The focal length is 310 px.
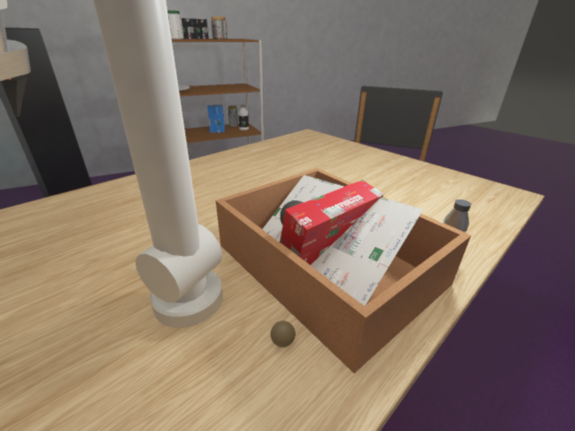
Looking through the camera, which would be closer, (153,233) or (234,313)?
(153,233)

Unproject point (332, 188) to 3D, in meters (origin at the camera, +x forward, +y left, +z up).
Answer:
(0.694, -0.101, 0.061)

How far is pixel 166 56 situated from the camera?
1.158 feet

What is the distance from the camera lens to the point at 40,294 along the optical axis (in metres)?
0.58

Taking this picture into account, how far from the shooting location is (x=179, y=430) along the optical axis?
0.39m

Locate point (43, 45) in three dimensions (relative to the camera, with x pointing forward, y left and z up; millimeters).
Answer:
(1393, 1096, 765)

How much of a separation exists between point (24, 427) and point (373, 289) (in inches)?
20.11

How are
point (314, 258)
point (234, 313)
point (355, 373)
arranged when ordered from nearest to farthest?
point (355, 373), point (234, 313), point (314, 258)

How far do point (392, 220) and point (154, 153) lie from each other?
420 mm

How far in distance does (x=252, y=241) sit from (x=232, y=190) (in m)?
0.42

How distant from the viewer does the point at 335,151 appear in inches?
51.22

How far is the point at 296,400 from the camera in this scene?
0.42 metres

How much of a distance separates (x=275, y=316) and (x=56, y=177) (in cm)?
164.2

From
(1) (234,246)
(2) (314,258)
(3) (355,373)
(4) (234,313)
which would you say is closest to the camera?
(3) (355,373)

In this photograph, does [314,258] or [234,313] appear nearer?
[234,313]

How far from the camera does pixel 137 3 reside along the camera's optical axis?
0.31 metres

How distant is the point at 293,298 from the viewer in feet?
1.73

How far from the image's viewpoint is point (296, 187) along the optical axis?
74.6 cm

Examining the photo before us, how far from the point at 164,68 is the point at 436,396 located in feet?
4.23

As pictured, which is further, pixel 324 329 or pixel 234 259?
pixel 234 259

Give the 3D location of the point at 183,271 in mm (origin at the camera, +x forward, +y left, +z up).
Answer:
(470, 157, -85)

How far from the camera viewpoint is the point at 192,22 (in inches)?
66.92

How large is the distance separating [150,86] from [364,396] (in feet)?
1.58
